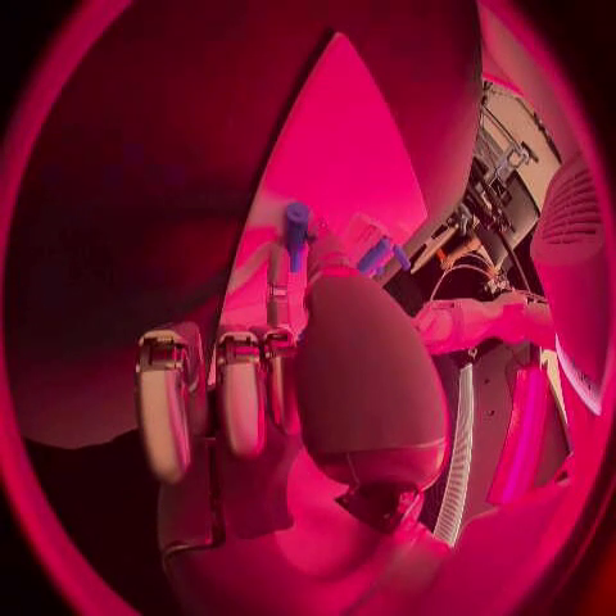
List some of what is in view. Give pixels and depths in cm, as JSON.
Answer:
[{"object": "task board", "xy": [348, 154], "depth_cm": 9.1}]

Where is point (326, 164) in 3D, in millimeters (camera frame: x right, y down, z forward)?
(14, -69, 90)

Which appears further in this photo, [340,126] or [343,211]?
[343,211]

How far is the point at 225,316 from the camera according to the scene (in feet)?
0.521

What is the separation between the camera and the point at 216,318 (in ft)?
0.507

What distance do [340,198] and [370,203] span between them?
4.8 centimetres

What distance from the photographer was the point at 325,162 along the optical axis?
8.8 centimetres

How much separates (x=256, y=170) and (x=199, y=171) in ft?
0.091

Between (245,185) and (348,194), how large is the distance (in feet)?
0.275

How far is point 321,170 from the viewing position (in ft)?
0.302

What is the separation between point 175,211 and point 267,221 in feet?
0.181

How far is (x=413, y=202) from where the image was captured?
0.208m

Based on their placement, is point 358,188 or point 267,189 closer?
point 267,189

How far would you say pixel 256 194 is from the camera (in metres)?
0.082

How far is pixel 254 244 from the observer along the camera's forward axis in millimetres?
112

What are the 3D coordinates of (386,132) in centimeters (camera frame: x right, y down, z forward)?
(5.8, -9.7, 8.8)

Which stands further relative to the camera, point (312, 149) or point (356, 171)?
point (356, 171)

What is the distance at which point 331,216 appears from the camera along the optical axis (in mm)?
136
